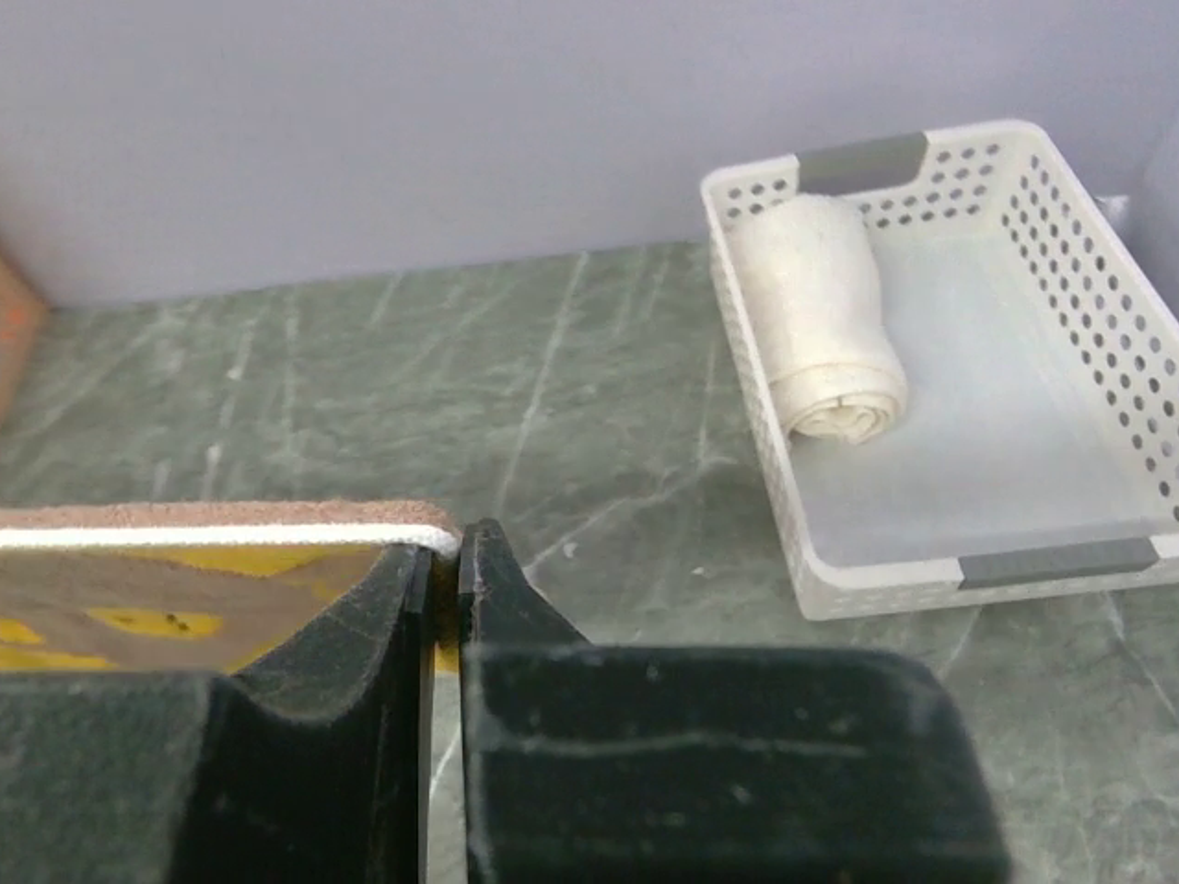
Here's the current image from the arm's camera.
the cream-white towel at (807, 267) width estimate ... 8 cm
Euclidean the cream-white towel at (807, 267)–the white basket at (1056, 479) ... 18 cm
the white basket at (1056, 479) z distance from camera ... 45 cm
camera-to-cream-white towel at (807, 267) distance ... 49 cm
